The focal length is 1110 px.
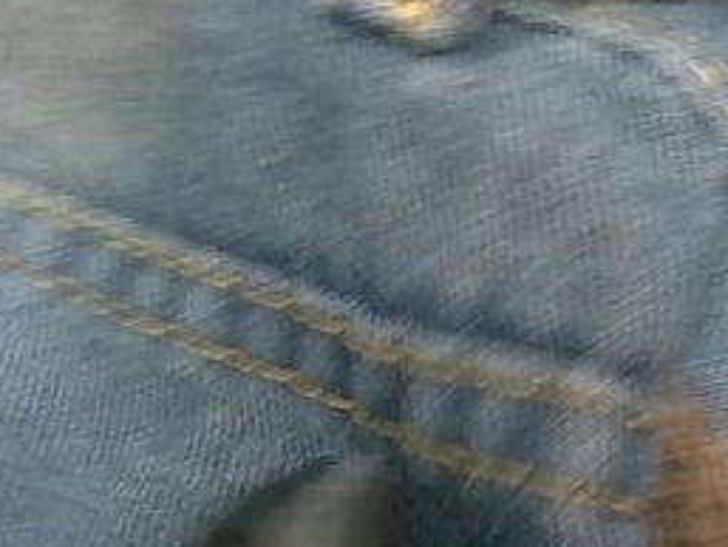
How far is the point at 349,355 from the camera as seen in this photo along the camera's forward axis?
0.341ft

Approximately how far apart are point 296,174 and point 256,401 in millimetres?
22

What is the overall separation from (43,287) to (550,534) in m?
0.060

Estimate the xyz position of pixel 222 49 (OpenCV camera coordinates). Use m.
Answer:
(-0.014, -0.023, 0.120)

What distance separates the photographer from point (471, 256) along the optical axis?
99 millimetres

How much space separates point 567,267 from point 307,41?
0.119 feet

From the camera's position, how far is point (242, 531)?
3.10 inches

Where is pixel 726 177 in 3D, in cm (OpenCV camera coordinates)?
(3.2, -0.9, 9.7)

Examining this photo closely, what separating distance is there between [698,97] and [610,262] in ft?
0.055

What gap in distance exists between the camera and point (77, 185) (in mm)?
125

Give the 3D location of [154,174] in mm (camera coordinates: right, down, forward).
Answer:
(-21, -10, 121)

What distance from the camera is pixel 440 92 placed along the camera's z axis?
0.332ft

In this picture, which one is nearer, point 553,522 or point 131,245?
point 553,522

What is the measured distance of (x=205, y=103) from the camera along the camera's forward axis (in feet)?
0.393

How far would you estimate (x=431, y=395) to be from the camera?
0.098 m

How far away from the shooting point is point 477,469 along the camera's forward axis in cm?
9.4

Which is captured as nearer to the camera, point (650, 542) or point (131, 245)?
point (650, 542)

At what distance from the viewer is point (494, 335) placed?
9.8 cm

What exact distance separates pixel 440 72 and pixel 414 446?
0.110 ft

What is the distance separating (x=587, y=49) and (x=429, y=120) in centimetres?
1.5
